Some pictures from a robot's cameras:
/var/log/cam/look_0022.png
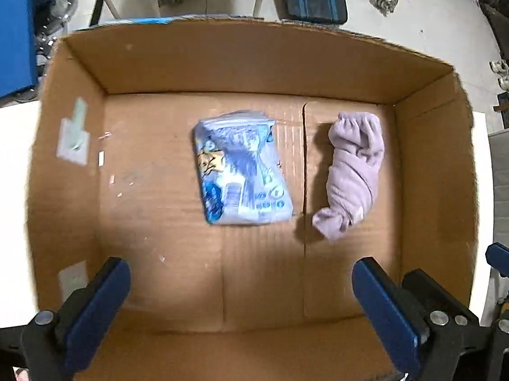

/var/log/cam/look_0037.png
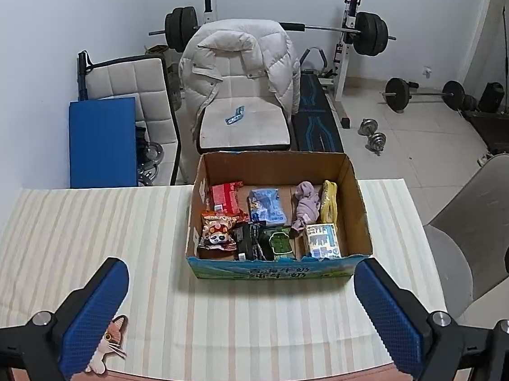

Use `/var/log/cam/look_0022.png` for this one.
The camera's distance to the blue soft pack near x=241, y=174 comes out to 21cm.
